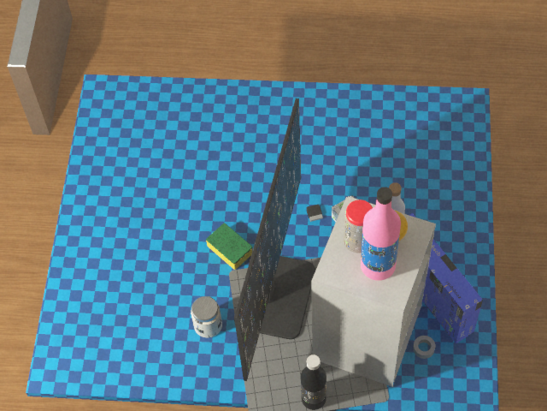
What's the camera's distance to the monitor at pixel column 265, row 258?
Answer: 2.66 meters
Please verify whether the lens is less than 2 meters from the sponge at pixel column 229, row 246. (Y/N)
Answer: N
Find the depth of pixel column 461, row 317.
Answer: 2.77 meters
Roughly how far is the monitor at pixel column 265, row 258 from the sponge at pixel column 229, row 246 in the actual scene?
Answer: 0.37 meters
